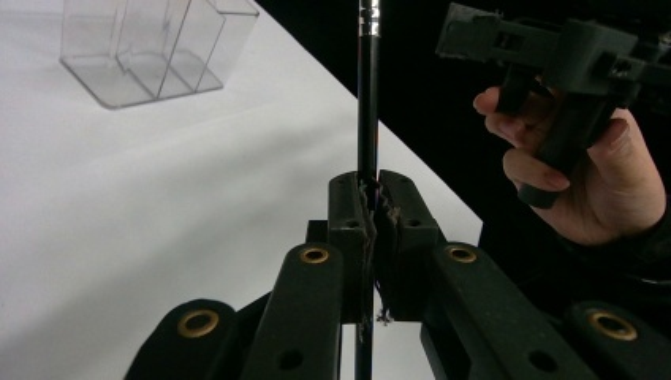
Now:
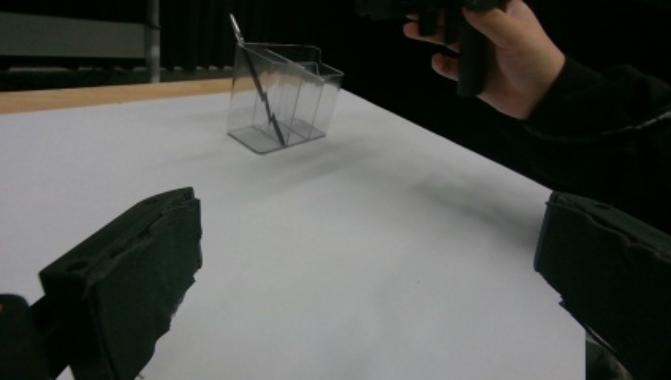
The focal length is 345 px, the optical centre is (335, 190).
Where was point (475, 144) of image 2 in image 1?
[402, 122]
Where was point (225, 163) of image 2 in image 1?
[40, 120]
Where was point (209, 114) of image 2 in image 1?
[38, 15]
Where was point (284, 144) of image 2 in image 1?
[153, 95]
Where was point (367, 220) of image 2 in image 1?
[244, 238]
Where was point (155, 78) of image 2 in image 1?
out of view
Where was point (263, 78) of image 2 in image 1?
out of view
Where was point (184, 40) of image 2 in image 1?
out of view
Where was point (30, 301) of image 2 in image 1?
out of view
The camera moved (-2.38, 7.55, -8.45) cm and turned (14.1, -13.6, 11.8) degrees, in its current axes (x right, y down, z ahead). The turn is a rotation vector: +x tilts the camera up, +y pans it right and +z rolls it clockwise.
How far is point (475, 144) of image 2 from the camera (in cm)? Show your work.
In image 1: (402, 122)
Lens distortion: small
Corrected for the turn = (402, 122) rotated by (-14.1, 13.6, -11.8) degrees = (482, 184)
Parallax in y = 184 - 144 = 40 px
Pixels from centre = 184 - 190 = -6 px
Depth = (focal length · move down - pixels from centre · move ahead) / parallax = (345 · 7.55 - (-6) · (-8.45)) / 40 = (2604.75 - 50.7) / 40 = 2554.05 / 40 = 63.9 cm
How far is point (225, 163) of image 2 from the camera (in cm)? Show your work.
In image 1: (40, 120)
Lens distortion: small
Corrected for the turn = (40, 120) rotated by (-14.1, 13.6, -11.8) degrees = (161, 254)
Parallax in y = 254 - 163 = 91 px
Pixels from centre = 254 - 190 = 64 px
Depth = (focal length · move down - pixels from centre · move ahead) / parallax = (345 · 7.55 - 64 · (-8.45)) / 91 = (2604.75 - (-540.8)) / 91 = 3145.55 / 91 = 34.6 cm
